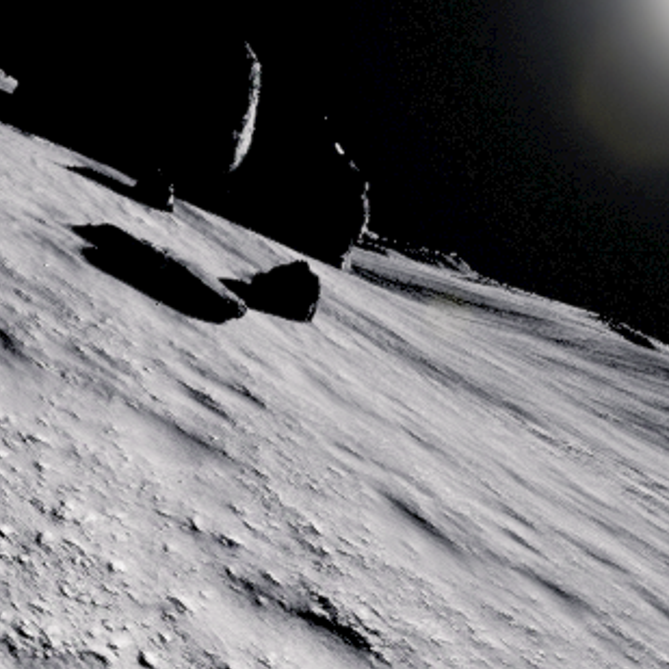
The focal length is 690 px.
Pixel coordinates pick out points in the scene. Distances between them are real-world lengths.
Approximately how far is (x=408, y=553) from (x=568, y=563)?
3409 millimetres

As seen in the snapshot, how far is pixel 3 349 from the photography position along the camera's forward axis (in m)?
5.31

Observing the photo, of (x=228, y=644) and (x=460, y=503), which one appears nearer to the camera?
(x=228, y=644)

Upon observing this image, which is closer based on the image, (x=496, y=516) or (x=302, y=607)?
(x=302, y=607)

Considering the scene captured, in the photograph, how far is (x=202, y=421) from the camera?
6188mm

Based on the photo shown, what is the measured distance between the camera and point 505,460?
1333 centimetres

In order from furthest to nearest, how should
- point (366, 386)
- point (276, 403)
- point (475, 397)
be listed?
point (475, 397), point (366, 386), point (276, 403)

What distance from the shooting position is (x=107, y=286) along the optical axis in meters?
9.01

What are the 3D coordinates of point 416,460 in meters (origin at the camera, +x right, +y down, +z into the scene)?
(1.14, 1.77, 9.33)

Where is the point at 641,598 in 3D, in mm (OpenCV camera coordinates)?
(3960, 3421, 8420)

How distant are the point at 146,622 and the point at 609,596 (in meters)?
6.47

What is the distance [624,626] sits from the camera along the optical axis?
6961 mm

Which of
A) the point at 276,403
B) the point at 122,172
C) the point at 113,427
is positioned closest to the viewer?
the point at 113,427

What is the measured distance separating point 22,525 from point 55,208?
980cm

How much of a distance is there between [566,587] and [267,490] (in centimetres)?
386

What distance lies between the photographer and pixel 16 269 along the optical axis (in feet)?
24.6

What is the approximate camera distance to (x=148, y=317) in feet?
28.6

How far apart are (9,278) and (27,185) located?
21.5 ft

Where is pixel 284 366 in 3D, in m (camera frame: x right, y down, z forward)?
(-0.74, 0.55, 10.53)

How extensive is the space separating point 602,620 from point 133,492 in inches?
204

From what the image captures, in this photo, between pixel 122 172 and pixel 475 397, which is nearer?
pixel 475 397

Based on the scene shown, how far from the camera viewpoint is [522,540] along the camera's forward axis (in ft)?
26.9

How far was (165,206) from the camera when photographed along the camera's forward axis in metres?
20.9
